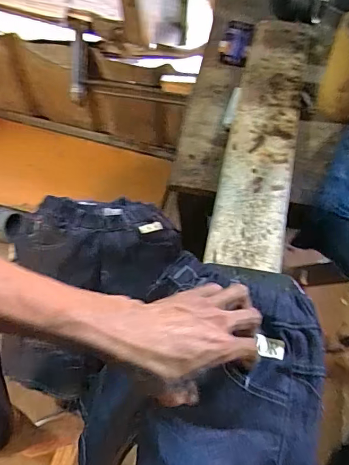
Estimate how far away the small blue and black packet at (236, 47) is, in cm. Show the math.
Edges: (241, 21), (229, 65)
Actual span ≈ 8.2 cm
Span in the image = √((241 − 229)² + (65 − 21)²) = 46 px
Focal length ≈ 400 px
Distance = focal length × actual span ÷ span in the image = 400 × 8.2 ÷ 46 = 71.3 cm
